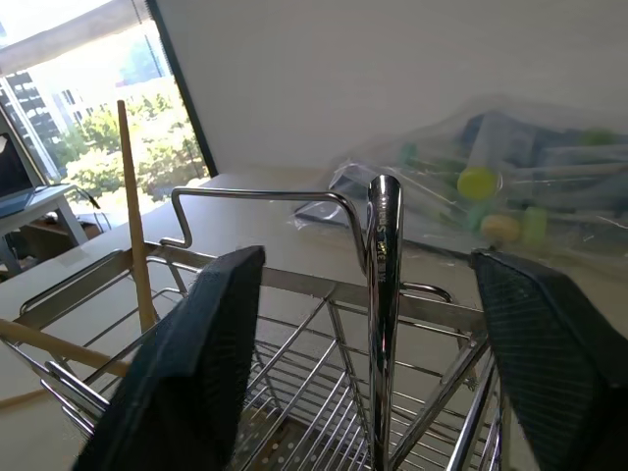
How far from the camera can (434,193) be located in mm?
407

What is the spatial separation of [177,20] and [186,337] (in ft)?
3.325

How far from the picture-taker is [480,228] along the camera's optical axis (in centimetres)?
36.9

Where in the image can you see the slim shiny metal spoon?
(383, 324)

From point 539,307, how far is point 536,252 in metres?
0.316

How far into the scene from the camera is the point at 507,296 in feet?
0.270

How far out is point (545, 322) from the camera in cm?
6.9

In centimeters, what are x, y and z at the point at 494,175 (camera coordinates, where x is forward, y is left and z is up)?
(37.8, -18.0, 5.9)

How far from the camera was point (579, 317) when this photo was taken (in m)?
0.065

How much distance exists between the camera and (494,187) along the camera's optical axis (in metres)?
0.372

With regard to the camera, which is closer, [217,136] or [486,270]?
[486,270]

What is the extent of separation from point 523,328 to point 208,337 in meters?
0.060

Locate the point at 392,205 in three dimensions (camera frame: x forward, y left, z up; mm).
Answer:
(105, -22, 8)

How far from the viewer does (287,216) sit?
0.572 metres

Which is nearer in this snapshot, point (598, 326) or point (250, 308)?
point (598, 326)

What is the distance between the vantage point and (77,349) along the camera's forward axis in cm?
20.7
